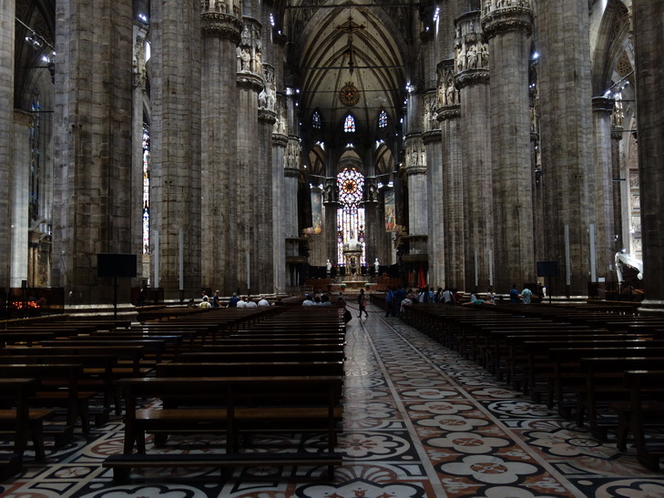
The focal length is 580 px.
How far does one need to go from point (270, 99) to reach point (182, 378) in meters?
32.1

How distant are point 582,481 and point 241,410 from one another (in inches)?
101

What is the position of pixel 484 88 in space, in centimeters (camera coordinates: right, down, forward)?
(724, -763, 2737)

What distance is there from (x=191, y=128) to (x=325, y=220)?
5509 centimetres

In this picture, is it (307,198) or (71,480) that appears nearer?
(71,480)

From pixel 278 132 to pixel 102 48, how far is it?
31.9 metres

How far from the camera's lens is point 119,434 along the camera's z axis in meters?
5.56

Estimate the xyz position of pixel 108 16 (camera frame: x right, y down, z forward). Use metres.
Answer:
(-4.67, -4.86, 12.08)

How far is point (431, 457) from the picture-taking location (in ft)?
15.8

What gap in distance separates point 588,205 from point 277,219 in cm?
2779

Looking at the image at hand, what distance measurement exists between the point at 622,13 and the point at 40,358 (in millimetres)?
33398

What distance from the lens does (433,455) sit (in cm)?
487

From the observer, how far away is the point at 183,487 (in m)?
4.10

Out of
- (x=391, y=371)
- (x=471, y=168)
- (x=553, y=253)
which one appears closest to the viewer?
(x=391, y=371)

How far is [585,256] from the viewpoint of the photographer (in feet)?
59.6

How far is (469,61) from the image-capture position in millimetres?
27328

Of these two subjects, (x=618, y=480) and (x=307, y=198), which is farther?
(x=307, y=198)

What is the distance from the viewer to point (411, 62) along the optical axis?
50.8m

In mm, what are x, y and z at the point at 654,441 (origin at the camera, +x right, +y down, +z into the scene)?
(2856, 1702, 5088)

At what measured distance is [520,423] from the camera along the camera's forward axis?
592 cm

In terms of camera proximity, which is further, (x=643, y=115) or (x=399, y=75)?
(x=399, y=75)

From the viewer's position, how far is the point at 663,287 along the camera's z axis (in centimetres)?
1146

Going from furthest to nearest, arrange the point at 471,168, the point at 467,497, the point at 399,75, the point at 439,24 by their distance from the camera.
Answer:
the point at 399,75, the point at 439,24, the point at 471,168, the point at 467,497
